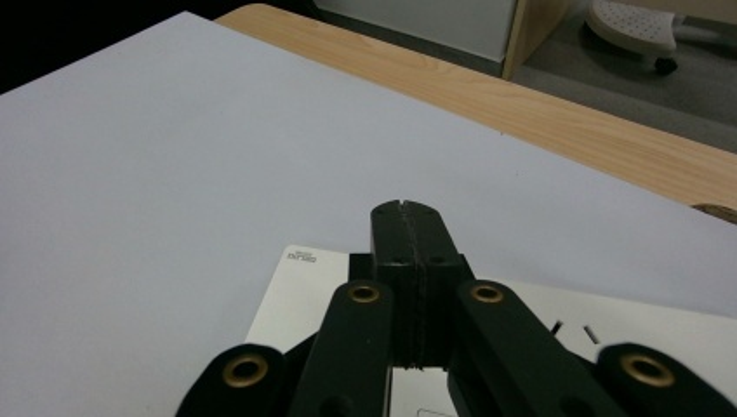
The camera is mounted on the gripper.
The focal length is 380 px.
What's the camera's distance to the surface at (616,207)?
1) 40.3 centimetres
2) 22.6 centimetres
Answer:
2
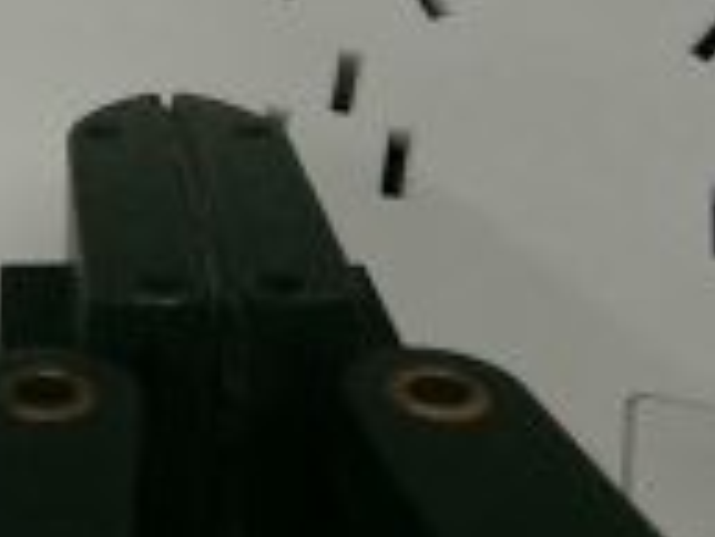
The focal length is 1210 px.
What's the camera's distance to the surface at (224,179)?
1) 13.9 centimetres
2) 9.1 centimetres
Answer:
2
